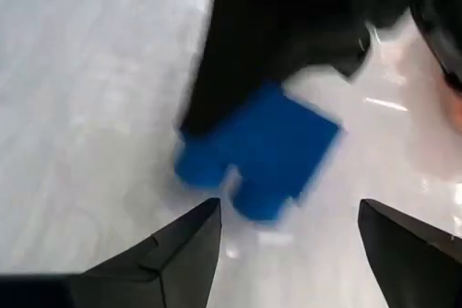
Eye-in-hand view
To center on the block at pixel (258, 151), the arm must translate left.
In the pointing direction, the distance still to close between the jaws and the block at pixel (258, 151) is 15mm.
